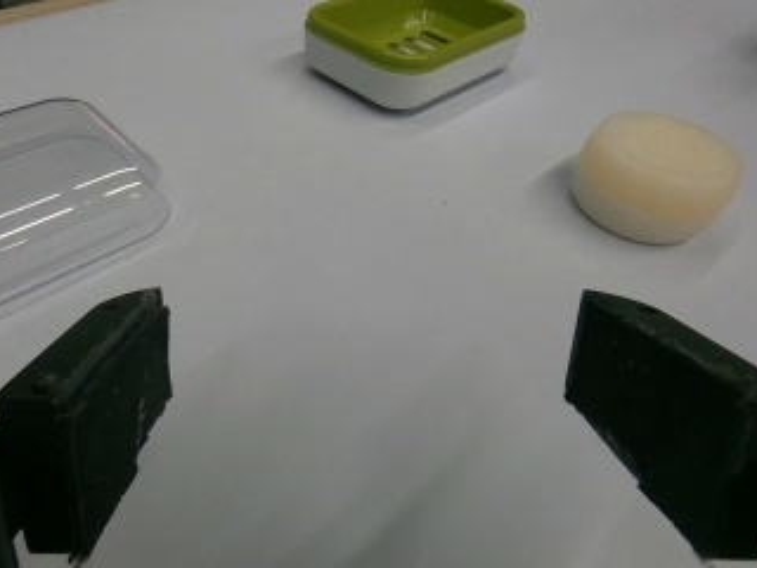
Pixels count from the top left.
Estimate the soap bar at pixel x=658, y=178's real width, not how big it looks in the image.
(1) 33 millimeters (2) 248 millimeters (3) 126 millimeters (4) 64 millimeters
(4) 64 millimeters
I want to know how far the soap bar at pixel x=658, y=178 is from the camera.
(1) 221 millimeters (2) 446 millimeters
(1) 221 millimeters
